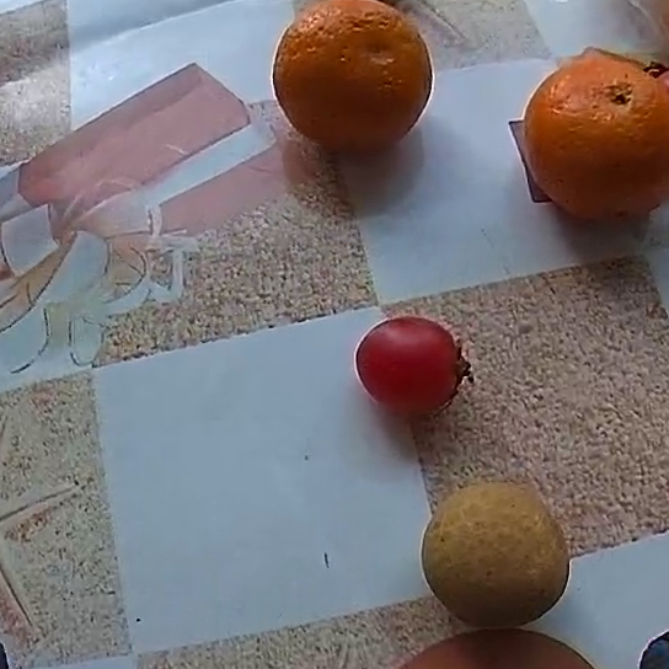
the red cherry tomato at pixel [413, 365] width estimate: 2 centimeters
